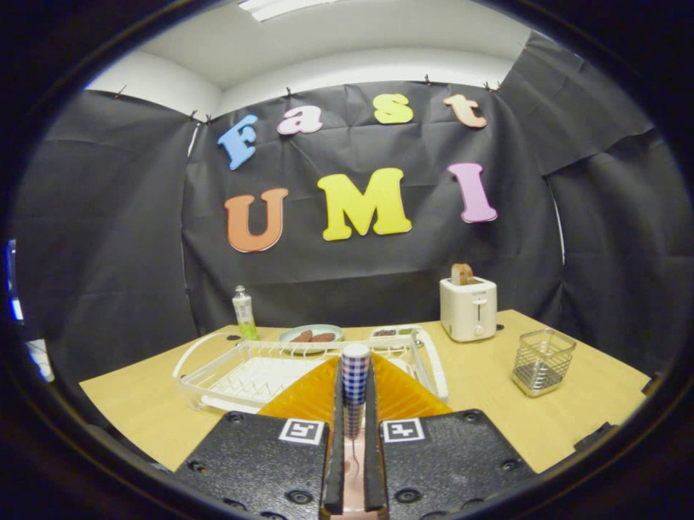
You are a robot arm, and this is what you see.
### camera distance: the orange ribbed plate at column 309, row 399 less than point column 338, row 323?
Yes.

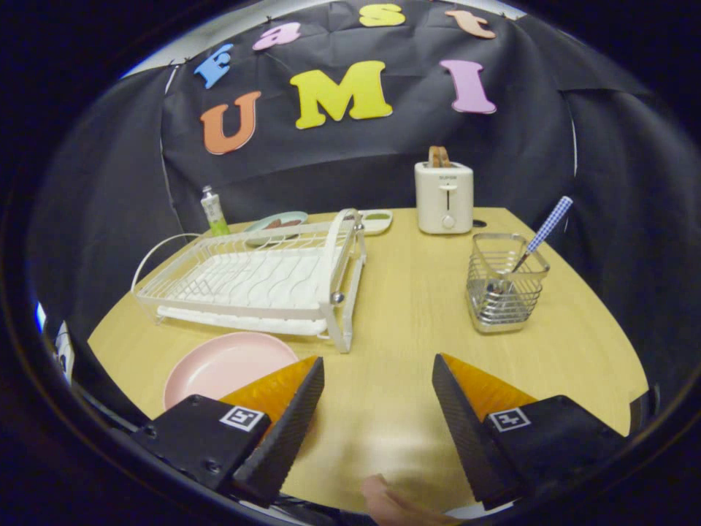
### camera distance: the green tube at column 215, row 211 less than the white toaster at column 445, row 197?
No.

